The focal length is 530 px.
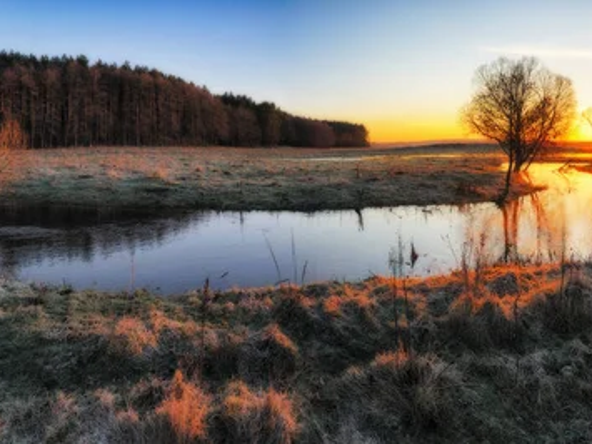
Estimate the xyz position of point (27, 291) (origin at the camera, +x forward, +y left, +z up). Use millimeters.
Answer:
(10451, 5336, -1374)

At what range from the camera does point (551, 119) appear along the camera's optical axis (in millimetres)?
36263

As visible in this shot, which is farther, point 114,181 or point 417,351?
point 114,181

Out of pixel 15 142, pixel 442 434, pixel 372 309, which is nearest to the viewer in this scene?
pixel 442 434

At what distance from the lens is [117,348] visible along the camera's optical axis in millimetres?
7070

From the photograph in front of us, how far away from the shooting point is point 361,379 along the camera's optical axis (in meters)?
6.48

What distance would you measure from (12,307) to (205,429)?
212 inches

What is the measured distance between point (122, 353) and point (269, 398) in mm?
2428

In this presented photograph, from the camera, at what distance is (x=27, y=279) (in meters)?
13.2

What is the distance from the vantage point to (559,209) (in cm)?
2687

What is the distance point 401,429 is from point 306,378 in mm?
1519

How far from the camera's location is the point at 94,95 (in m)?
77.2

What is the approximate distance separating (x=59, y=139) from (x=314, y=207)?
189 feet

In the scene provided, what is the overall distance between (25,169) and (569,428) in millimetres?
32690

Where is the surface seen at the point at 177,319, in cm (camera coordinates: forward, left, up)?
(861, 193, -158)

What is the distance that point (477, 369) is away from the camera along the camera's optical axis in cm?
690

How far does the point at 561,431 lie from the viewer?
5799mm

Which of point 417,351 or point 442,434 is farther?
point 417,351

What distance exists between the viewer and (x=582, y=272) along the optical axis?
399 inches

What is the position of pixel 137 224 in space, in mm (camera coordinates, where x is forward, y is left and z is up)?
(21488, 6444, -102)

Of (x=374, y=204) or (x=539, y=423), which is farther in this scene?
(x=374, y=204)

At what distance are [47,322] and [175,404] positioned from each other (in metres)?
3.84

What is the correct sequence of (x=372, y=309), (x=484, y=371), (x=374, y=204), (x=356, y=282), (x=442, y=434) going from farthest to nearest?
(x=374, y=204) > (x=356, y=282) > (x=372, y=309) > (x=484, y=371) > (x=442, y=434)
